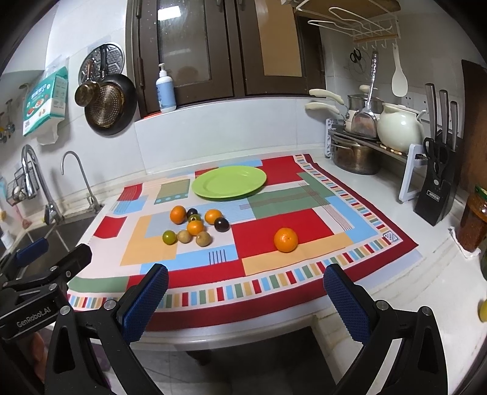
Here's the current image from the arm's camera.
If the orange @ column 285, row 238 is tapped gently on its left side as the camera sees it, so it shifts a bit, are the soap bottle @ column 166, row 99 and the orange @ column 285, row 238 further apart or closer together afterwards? further apart
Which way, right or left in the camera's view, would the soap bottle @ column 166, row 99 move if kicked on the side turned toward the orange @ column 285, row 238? left
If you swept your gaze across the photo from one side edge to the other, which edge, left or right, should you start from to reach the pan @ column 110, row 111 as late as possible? right
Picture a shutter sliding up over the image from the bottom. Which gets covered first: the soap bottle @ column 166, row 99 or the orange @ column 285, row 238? the orange
